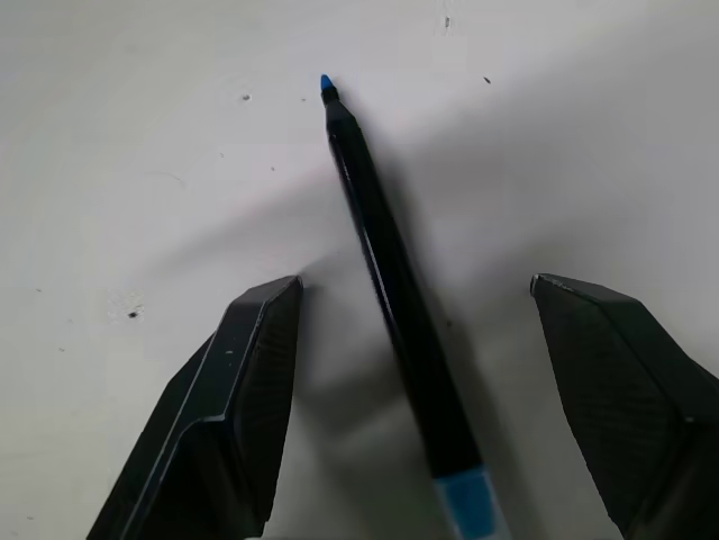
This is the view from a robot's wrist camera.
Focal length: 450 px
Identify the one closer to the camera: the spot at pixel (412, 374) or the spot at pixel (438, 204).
spot at pixel (412, 374)
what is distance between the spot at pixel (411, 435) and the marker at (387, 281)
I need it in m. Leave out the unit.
0.036
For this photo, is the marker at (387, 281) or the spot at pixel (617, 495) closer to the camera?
spot at pixel (617, 495)
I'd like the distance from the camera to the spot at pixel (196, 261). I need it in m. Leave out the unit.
0.116
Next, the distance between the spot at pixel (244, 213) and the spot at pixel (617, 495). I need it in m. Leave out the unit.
0.101
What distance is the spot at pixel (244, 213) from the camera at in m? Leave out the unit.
0.120
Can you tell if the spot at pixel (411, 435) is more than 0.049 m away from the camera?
Yes
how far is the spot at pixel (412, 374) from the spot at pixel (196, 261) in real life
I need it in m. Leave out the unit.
0.062
